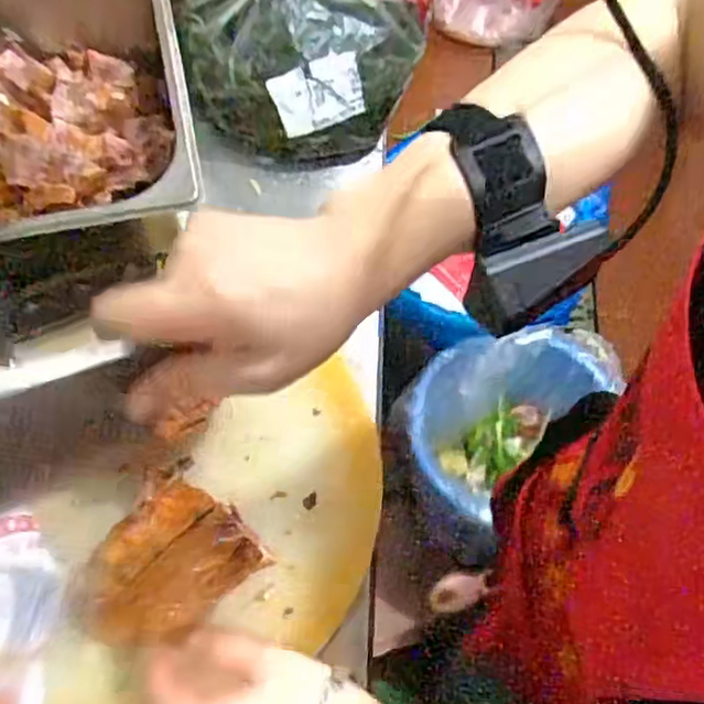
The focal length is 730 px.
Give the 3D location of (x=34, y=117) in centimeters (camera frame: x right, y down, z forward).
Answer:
(-24.9, -18.2, 62.3)

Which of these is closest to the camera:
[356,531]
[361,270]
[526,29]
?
[361,270]

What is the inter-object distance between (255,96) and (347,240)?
0.373 meters

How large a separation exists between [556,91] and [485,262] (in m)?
0.085

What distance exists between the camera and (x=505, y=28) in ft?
5.625

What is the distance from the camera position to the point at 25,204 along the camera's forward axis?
1.972 feet

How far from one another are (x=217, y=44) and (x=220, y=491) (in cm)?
36.9

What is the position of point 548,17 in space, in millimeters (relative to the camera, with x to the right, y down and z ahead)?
(445, -733, 1688)

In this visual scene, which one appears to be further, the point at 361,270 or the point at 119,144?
the point at 119,144

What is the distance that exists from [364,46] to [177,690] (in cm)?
50.9

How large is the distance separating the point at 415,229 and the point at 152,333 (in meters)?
0.118

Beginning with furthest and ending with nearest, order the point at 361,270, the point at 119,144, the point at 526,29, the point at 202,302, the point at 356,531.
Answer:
the point at 526,29 > the point at 119,144 > the point at 356,531 > the point at 361,270 > the point at 202,302

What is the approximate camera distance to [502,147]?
0.325 metres

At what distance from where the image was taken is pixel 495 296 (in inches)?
13.39

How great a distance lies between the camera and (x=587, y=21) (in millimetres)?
336

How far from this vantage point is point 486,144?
1.062 ft

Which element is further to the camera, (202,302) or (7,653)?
(7,653)

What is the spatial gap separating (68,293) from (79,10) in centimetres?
26.2

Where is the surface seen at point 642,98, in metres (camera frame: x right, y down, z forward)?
(0.132, -0.111, 0.333)

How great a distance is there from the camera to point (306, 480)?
0.546m

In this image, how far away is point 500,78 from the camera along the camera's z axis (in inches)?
13.79

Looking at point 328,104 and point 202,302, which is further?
point 328,104

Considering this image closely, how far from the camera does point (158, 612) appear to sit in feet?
1.504
